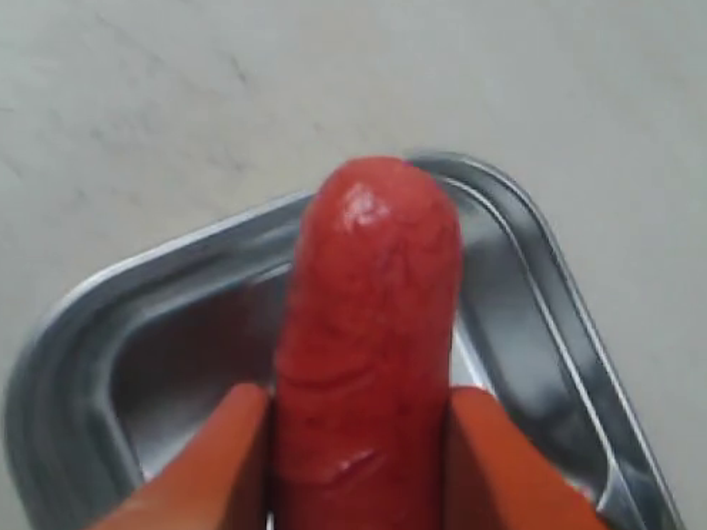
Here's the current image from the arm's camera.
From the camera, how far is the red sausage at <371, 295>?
0.103 meters

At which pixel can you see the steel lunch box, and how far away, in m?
<56, 368>, 0.217 meters

